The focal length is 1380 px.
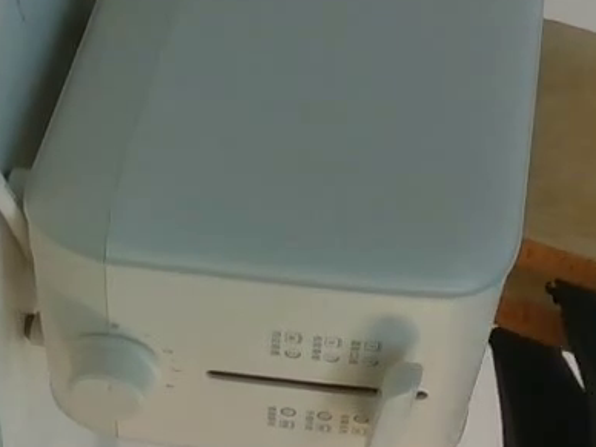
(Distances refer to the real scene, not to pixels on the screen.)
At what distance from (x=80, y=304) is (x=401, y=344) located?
0.335 feet

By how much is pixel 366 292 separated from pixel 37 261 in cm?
10.5

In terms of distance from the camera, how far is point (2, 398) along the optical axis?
47.7cm

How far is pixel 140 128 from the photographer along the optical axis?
0.427 m

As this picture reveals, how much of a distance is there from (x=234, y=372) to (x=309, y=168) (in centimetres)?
7.8

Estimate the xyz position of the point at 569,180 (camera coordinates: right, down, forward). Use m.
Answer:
(0.094, -0.015, 0.498)

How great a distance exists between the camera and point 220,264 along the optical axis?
0.412m

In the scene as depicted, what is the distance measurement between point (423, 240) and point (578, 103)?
5.16 inches

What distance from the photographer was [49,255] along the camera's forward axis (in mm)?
425

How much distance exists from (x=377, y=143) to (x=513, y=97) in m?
0.051

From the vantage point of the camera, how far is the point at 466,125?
445mm

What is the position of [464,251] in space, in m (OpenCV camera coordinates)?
(0.049, 0.008, 0.420)

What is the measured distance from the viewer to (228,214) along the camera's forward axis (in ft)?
1.361

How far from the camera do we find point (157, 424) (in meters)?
0.491

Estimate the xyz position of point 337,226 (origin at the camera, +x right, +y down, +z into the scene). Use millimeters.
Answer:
(12, 1, 417)

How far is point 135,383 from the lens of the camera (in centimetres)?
44.9

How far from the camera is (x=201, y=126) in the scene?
0.429 meters
